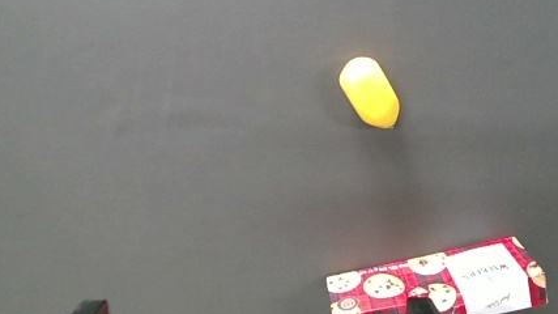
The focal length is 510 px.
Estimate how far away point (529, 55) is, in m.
0.57
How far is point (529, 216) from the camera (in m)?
0.61
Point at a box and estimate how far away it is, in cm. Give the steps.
Position in the image: (484, 280)
Edge pixels: (331, 311), (539, 267)
Span in pixels = √((539 - 331)² + (311 - 267)²) = 213 px
True span ≈ 24.4 cm
Depth = focal length · true span / span in pixels = 510 · 24.4 / 213 = 58.4 cm
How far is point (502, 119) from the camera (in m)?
0.59
